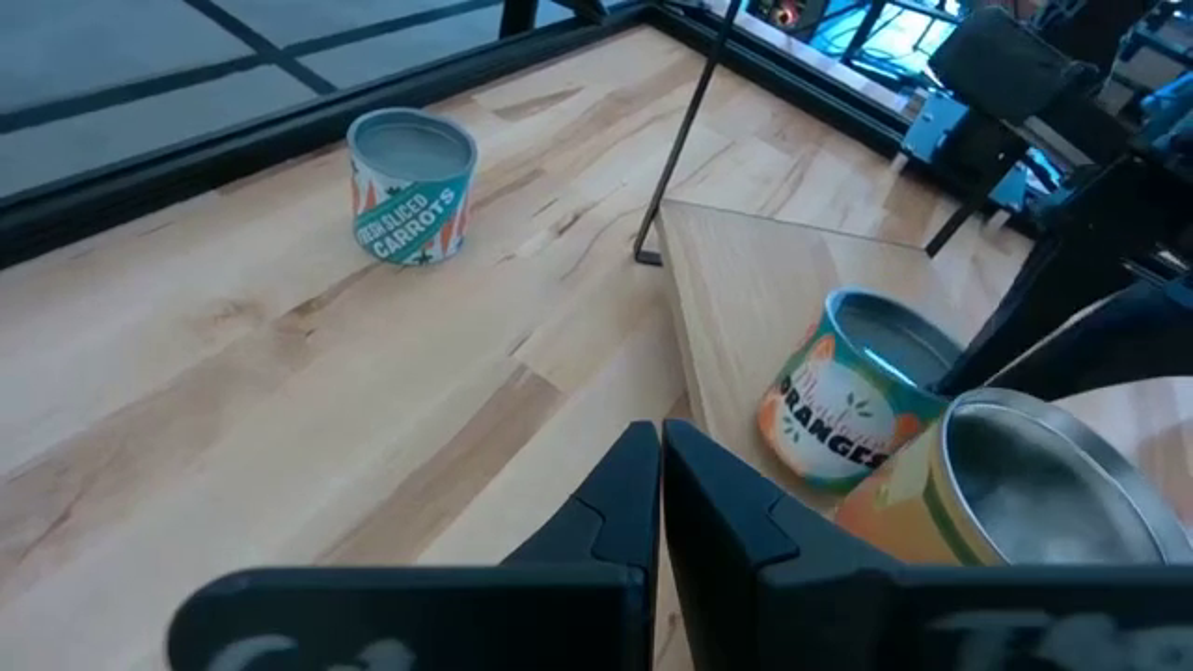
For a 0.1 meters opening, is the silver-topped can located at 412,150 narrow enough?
Yes.
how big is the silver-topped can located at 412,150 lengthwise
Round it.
0.08 meters.
